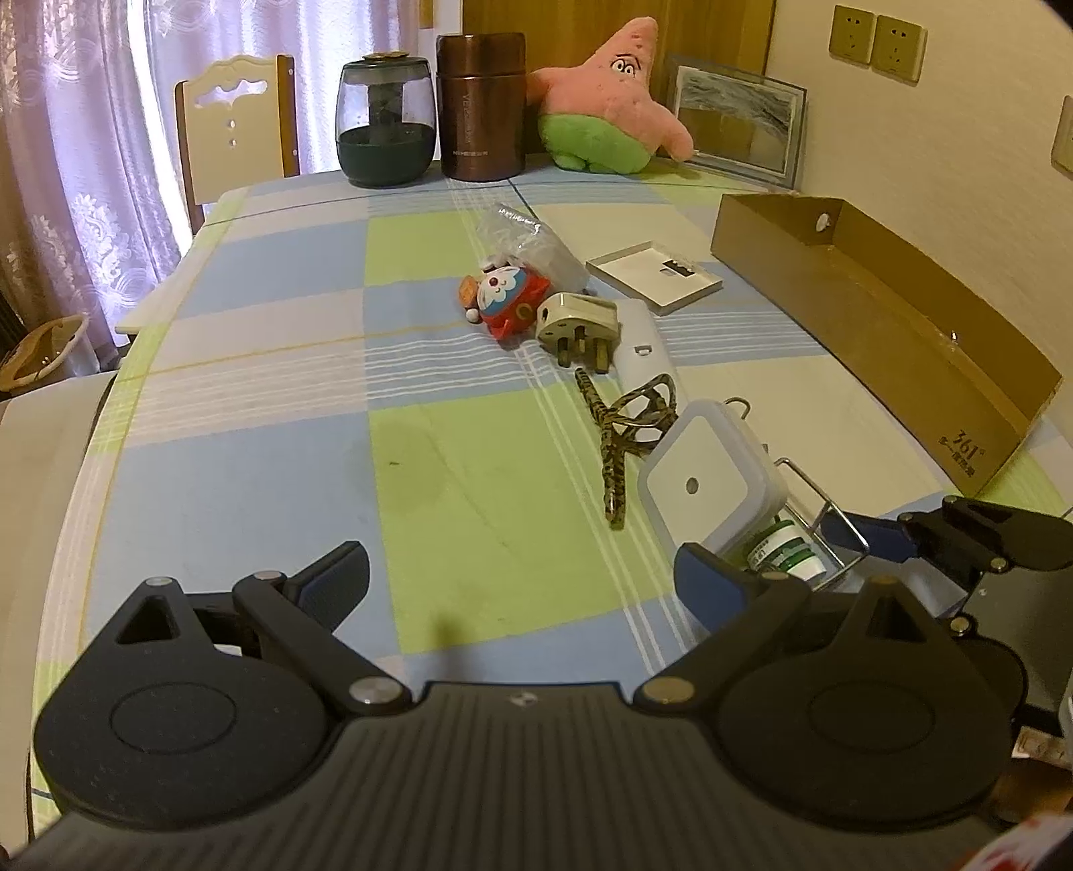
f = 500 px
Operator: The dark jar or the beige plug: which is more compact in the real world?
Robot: the beige plug
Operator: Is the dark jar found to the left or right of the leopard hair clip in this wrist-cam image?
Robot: left
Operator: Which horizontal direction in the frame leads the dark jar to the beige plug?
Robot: right
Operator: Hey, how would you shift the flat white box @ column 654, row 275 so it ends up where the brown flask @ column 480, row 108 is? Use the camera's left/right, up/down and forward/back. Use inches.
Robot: left: 6.3 inches / up: 9.5 inches / forward: 3.8 inches
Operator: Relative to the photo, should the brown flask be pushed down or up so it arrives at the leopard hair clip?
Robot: down
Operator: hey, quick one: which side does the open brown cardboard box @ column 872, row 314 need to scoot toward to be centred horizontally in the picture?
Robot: left
